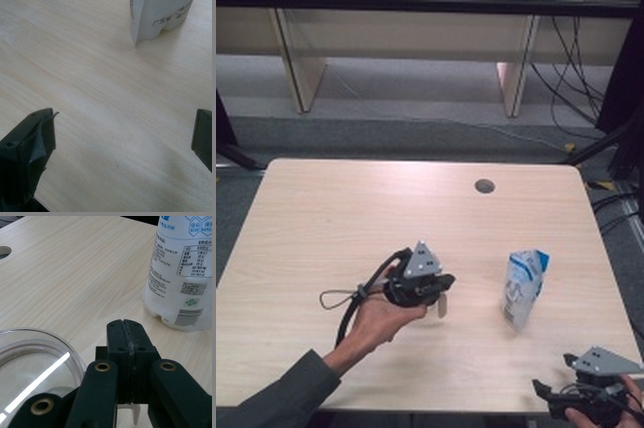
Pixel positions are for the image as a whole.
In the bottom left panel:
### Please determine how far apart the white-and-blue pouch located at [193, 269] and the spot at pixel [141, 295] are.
119 mm

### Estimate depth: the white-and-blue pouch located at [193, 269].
163 mm

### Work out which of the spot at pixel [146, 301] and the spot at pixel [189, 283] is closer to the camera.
the spot at pixel [189, 283]

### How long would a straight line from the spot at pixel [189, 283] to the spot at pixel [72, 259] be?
230 mm

